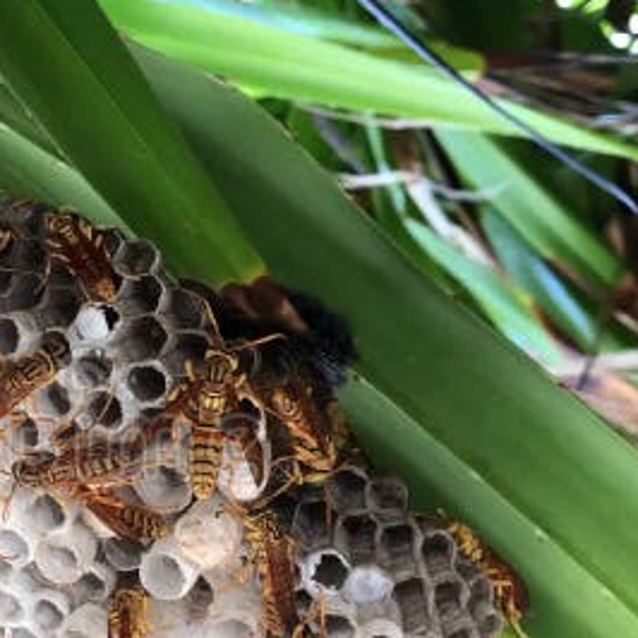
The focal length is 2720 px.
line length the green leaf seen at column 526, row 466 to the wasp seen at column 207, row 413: 0.045 m
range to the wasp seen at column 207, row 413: 0.351 m
